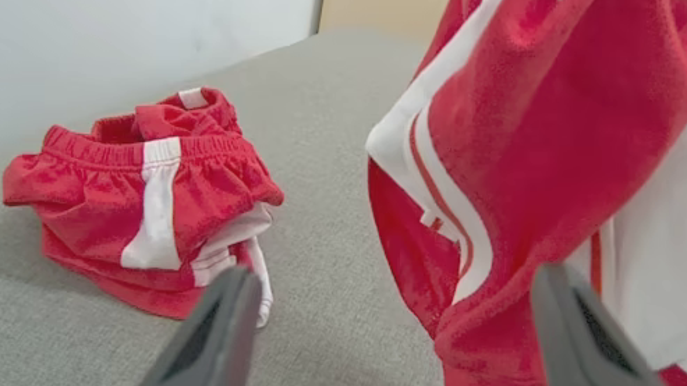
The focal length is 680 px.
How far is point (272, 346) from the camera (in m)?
0.379
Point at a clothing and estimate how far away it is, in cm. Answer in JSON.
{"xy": [152, 190], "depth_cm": 36.9}
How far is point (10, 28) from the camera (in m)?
0.773
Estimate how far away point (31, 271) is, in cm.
39.4
